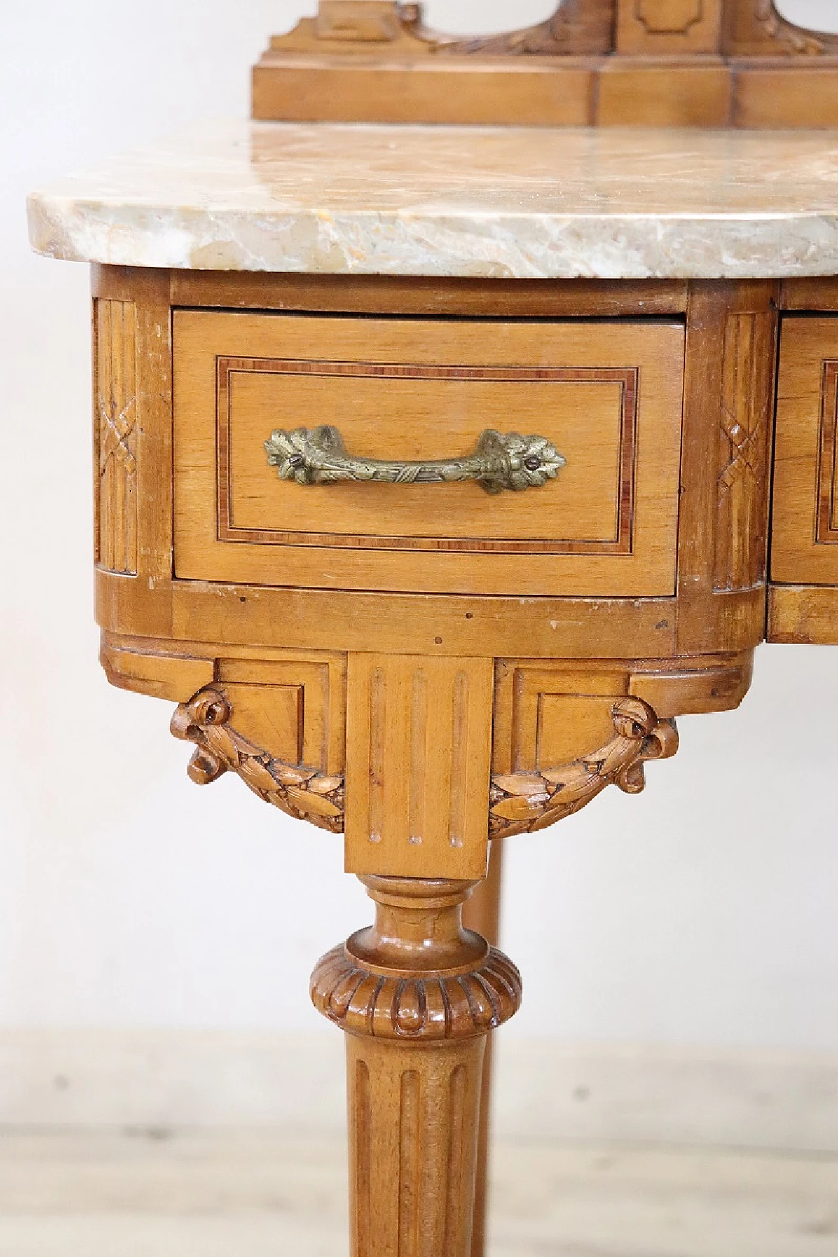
**Tell me the distance between the drawer front at (x=423, y=424) and the carved scroll ornament at (x=582, y=773). [m]**
0.153m.

**Camera-to-drawer front at (x=423, y=424) range? [m]**
0.914m.

**What is the length of the carved scroll ornament at (x=582, y=773) at its widest or tallest, whichever is longer? [m]**
0.083m.

